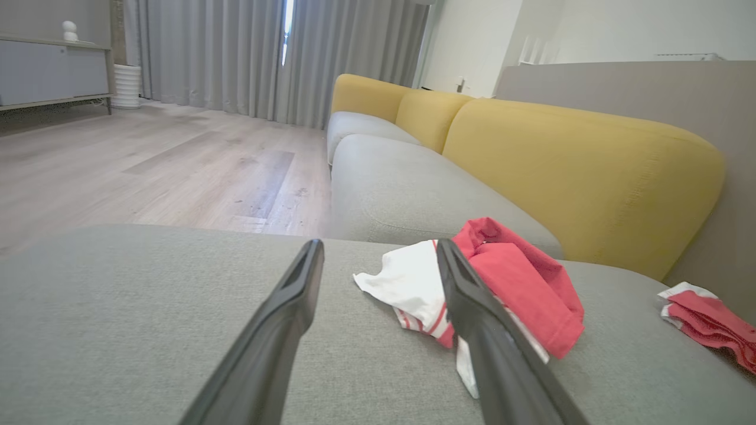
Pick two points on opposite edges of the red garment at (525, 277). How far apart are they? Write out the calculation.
Real span ≈ 18.4 cm
Endpoints: (472, 220), (579, 335)
Span in the image = √((579 − 472)² + (335 − 220)²) = 157 px
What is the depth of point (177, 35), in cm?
285.8
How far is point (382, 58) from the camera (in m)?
3.31
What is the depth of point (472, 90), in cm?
205.1
